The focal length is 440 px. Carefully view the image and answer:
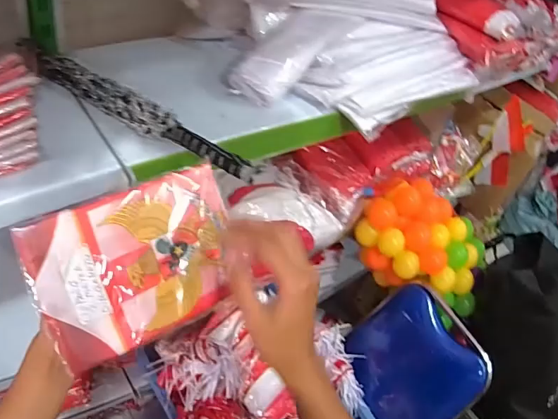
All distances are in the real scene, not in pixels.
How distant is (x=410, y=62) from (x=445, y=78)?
0.109 metres

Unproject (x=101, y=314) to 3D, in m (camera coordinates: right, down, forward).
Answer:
(-0.150, 0.093, 0.347)

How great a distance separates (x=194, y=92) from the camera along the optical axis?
24.57 inches

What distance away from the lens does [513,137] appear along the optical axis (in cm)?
131.0

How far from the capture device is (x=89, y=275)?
34.3 centimetres

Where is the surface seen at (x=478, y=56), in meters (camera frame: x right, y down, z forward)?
(0.497, -0.340, 0.911)

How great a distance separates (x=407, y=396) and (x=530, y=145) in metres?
0.913

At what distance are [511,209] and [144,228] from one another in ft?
7.686

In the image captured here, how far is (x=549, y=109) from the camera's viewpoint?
1.839 metres

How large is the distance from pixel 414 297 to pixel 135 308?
0.741 m

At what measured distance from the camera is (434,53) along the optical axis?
85.7 centimetres

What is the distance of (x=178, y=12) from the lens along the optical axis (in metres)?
0.759

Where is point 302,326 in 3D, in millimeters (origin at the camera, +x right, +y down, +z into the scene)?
(22, 93, 342)

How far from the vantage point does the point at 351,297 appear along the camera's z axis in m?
1.588

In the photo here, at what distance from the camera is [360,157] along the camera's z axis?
37.95 inches

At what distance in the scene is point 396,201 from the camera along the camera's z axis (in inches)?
35.01

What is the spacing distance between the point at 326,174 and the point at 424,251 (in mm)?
274
